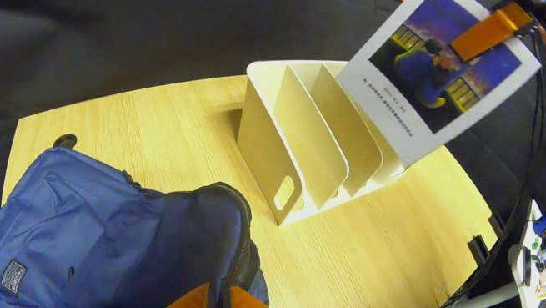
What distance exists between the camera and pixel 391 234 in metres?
0.495

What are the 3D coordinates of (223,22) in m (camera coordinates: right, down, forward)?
(-0.088, -0.328, 0.515)

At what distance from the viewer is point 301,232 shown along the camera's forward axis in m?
0.446

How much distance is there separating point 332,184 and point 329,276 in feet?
0.578

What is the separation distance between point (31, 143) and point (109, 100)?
23.0 centimetres

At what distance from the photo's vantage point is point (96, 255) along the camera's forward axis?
0.245 meters

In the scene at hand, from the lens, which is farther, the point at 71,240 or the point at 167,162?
the point at 167,162

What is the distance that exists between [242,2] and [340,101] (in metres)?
0.306

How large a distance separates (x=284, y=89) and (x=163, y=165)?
285mm

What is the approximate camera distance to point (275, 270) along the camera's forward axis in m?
0.386

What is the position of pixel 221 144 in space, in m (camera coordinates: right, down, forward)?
(-0.106, -0.022, 0.544)

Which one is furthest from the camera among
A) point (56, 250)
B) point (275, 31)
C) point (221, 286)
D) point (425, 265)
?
point (275, 31)

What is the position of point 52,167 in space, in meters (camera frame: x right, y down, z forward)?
(-0.295, 0.012, 0.271)

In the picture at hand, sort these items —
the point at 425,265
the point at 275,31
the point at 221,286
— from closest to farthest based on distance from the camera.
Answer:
the point at 221,286 < the point at 425,265 < the point at 275,31

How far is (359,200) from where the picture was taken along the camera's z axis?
52.9 cm

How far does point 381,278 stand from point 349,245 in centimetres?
9.9

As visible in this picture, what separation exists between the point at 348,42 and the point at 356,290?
75.4cm

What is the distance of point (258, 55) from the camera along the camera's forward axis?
2.186 ft

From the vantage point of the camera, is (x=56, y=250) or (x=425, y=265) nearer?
(x=56, y=250)

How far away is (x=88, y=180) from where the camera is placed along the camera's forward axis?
0.290 meters

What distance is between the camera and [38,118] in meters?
0.469

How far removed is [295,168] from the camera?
368 millimetres

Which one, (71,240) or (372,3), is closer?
(71,240)
